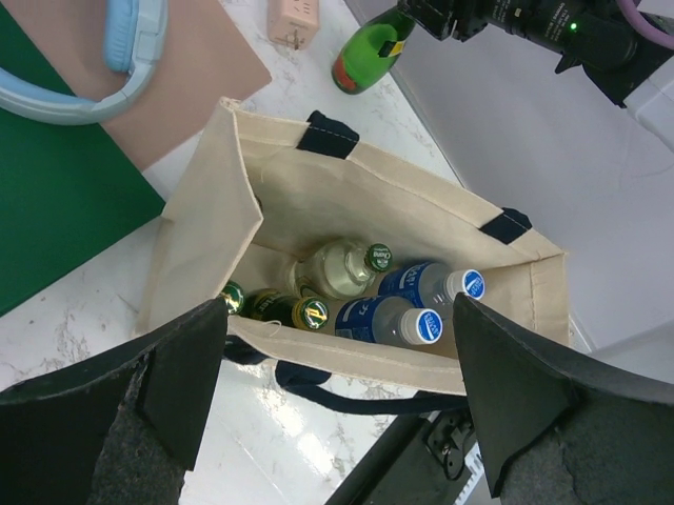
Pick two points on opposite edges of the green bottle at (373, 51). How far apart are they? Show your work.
Actual span ≈ 6.3 cm
Opposite edges: (355, 34), (390, 68)
Span in the image = √((390 - 355)² + (68 - 34)²) = 49 px
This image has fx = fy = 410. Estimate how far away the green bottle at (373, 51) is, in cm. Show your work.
Depth = focal length · actual span / span in the image = 410 · 6.3 / 49 = 52.7 cm
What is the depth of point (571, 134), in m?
0.606
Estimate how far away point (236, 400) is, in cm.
46.1
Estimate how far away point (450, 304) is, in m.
0.415
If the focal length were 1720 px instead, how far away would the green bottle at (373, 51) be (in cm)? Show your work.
Depth = focal length · actual span / span in the image = 1720 · 6.3 / 49 = 221.1 cm
